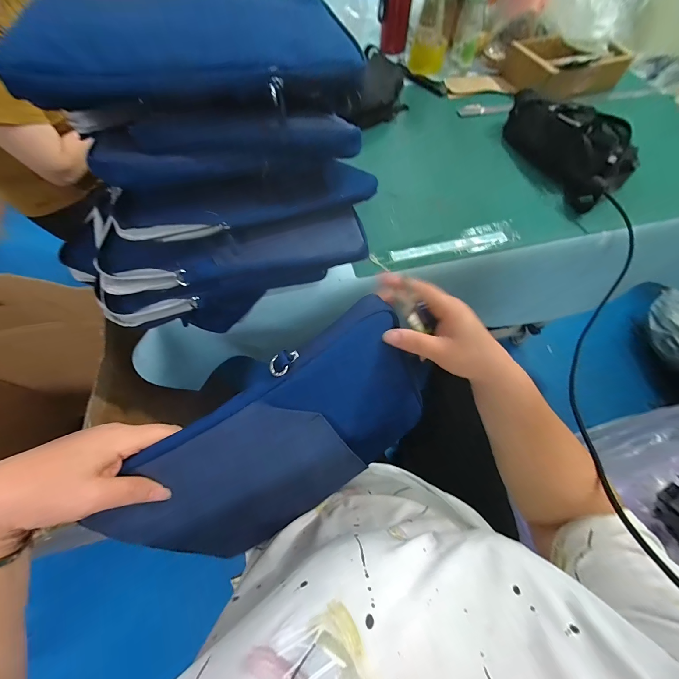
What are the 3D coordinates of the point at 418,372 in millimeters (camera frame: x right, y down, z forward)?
(101, 42, 374)

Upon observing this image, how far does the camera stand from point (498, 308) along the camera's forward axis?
0.84 m

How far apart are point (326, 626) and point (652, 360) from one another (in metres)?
1.61

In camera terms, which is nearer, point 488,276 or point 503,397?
point 503,397

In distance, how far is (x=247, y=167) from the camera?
1.105 ft

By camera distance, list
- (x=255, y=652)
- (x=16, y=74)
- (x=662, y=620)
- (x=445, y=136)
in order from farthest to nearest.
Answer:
(x=445, y=136)
(x=16, y=74)
(x=662, y=620)
(x=255, y=652)

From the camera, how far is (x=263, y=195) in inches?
14.04

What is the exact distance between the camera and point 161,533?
0.28 meters

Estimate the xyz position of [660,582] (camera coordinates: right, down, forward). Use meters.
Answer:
(0.241, 0.182, 0.220)

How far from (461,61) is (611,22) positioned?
0.32m

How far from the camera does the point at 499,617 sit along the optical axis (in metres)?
0.21

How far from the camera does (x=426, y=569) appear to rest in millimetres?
232

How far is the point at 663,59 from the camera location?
128.9cm

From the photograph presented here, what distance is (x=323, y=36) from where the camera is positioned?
0.32 meters

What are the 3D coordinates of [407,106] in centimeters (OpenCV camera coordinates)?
(16.8, -57.9, 73.0)

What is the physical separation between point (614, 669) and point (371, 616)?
5.62 inches

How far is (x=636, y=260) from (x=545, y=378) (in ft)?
2.39

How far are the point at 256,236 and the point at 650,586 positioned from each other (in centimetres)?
49.3

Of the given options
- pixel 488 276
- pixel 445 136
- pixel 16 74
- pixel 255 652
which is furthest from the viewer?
pixel 488 276

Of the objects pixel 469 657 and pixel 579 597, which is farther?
pixel 579 597

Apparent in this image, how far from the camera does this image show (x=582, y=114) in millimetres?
562

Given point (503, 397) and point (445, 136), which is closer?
point (503, 397)

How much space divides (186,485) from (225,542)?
124 mm
